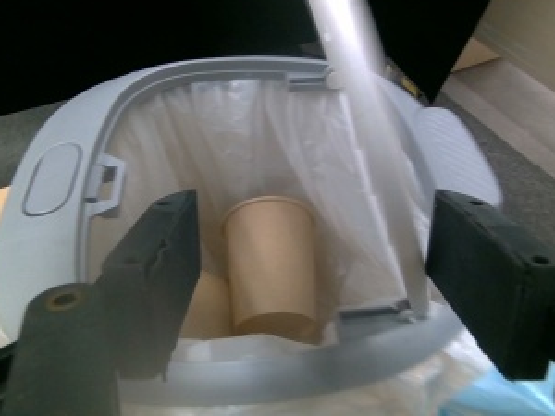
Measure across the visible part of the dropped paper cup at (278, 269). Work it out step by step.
Actual size ≈ 5.6 cm
Endpoints: (230, 271), (315, 268)
Size in pixels = √((315 - 230)² + (271 - 268)²) = 85 px
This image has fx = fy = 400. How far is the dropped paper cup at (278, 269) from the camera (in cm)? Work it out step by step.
Depth = focal length × actual size / size in pixels = 400 × 5.6 / 85 = 26.4 cm
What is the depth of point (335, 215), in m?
0.27
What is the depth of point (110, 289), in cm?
7.0
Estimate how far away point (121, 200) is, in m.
0.18
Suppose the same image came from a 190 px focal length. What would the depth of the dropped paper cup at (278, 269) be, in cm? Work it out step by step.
Depth = focal length × actual size / size in pixels = 190 × 5.6 / 85 = 12.5 cm
